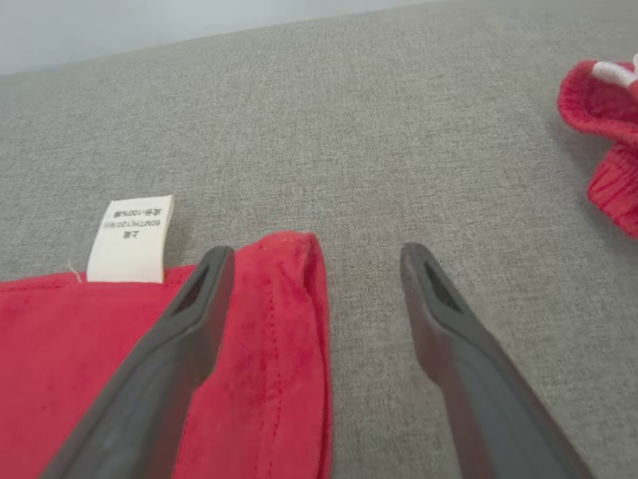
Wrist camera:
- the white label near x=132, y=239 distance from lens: 0.151 m
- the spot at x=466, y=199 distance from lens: 0.158 m
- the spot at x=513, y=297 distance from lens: 0.132 m
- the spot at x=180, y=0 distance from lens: 0.432 m
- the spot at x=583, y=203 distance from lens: 0.150 m
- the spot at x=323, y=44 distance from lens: 0.256 m
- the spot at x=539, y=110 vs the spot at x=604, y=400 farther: The spot at x=539, y=110
